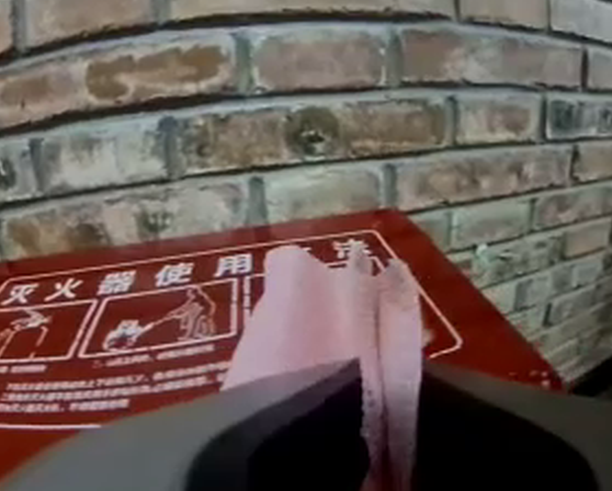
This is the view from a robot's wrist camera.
<question>Please tell me whether pixel <88, 93> or pixel <523, 141> is farther from the camera.</question>
<answer>Pixel <523, 141> is further away.</answer>
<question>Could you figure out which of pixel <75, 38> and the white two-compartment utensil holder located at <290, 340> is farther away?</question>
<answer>I don't see a white two-compartment utensil holder.</answer>
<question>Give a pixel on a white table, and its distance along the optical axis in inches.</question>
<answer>I don't see any white table in this image.</answer>
<question>Where in the image can you see the box?</question>
<answer><75, 343></answer>
<question>How far into the scene is pixel <588, 134>, counting from the camera?</question>
<answer>Around 12 inches.</answer>
